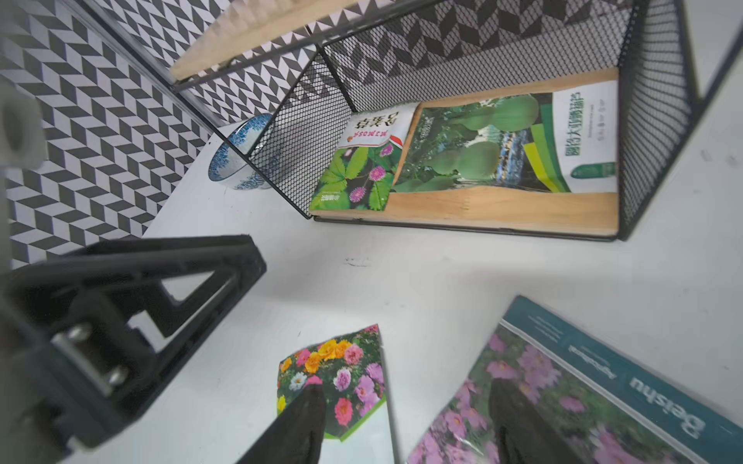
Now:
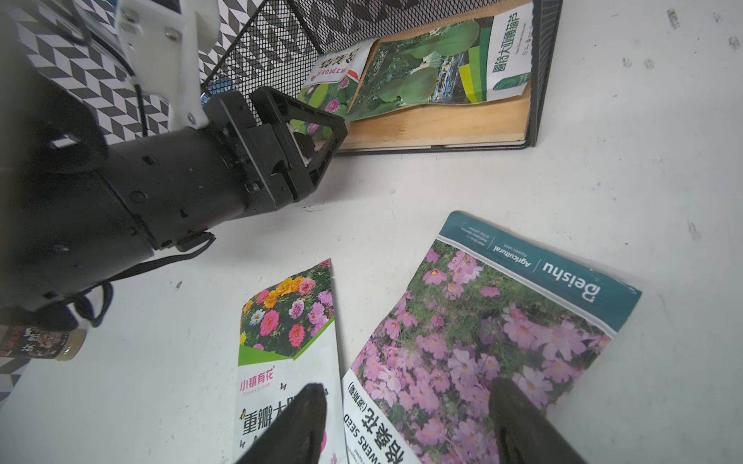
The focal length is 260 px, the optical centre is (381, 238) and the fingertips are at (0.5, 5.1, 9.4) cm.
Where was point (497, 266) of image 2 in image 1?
[577, 373]
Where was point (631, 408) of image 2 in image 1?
out of view
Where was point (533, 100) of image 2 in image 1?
[627, 192]
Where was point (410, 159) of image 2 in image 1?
[470, 234]
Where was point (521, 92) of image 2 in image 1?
[612, 184]
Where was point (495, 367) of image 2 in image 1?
out of view
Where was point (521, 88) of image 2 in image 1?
[608, 180]
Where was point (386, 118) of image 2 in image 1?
[443, 192]
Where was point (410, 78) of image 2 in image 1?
[466, 151]
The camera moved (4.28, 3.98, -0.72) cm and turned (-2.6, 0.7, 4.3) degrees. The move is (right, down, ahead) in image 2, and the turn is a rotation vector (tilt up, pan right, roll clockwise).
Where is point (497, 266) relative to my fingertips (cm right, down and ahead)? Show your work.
Match in image 1: (577, 373)
Lens distortion: small
With the camera's turn undone = (577, 373) rotated by (2.6, -0.7, -4.3) degrees = (577, 343)
Shift in x = 577 - 497 = 80 px
Pixels from centre = 577 - 381 = 196 px
Depth = (focal length * move right - pixels from centre * move ahead) / shift = (260 * 4.28 - 196 * (-0.72)) / 80 = (1112.8 - (-141.12)) / 80 = 1253.92 / 80 = 15.7 cm
Right of the camera = (x - centre x) * depth / focal length = (497 - 381) * 15.7 / 260 = 7.0 cm
Down from the camera = (y - centre y) * depth / focal length = (266 - 238) * 15.7 / 260 = 1.7 cm
Offset = (right, down, depth) - fingertips = (7.0, 1.7, 15.7) - (0.5, 5.1, 9.4) = (6.5, -3.4, 6.3) cm
Between the fingers? no
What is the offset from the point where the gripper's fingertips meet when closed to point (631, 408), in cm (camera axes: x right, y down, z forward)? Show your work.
Match in image 1: out of view, so can't triangulate
Depth ~ 11.3 cm
Right of the camera ~ 10.9 cm
Down from the camera ~ 6.9 cm
Offset = (right, down, depth) - fingertips = (10.9, 6.9, 11.3) - (0.5, 5.1, 9.4) = (10.4, 1.8, 1.9) cm
Between the fingers? no
